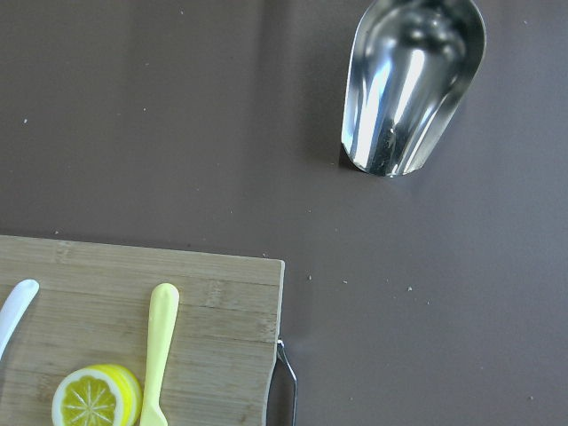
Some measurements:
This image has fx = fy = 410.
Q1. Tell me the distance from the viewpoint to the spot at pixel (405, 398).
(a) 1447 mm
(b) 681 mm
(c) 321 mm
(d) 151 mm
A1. c

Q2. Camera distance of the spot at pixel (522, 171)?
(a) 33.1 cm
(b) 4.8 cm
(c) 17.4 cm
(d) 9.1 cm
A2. a

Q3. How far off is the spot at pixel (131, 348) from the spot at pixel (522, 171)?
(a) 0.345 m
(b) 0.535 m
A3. a

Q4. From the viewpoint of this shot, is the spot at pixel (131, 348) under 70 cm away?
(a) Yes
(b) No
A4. a

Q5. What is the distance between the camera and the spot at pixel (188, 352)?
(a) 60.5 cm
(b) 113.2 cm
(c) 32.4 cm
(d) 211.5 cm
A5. c

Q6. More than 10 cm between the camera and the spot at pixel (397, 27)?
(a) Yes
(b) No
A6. a

